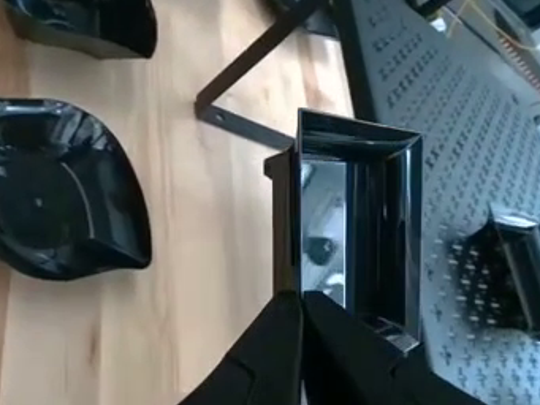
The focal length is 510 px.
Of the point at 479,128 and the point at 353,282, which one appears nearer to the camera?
the point at 353,282

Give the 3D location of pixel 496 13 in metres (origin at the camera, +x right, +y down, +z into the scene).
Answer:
(1.482, -1.239, 3.440)

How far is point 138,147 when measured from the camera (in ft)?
0.986

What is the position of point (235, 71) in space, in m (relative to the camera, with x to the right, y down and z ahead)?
(-0.022, -0.081, 0.321)

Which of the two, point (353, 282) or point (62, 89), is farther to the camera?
point (62, 89)

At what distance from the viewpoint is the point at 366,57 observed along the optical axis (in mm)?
227

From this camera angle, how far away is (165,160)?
310 millimetres

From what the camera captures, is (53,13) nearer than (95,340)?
No

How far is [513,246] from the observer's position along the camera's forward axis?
0.241 metres

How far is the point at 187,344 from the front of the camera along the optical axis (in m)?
0.270

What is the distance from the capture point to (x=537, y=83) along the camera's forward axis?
3.575 m

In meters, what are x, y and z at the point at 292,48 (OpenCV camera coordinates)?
(0.019, -0.136, 0.460)

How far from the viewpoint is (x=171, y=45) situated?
1.161ft

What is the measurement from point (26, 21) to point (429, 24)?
8.67 inches

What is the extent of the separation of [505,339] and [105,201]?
18.5 centimetres

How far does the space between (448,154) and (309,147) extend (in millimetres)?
137

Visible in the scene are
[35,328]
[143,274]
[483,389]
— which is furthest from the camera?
[143,274]

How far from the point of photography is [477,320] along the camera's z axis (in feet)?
0.652

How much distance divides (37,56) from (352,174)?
214 millimetres

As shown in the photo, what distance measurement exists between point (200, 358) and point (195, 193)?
100 millimetres

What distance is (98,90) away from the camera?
0.972 ft

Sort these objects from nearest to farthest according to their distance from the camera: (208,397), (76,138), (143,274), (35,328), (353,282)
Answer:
(208,397), (353,282), (35,328), (76,138), (143,274)

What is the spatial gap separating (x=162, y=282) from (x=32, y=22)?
5.91 inches
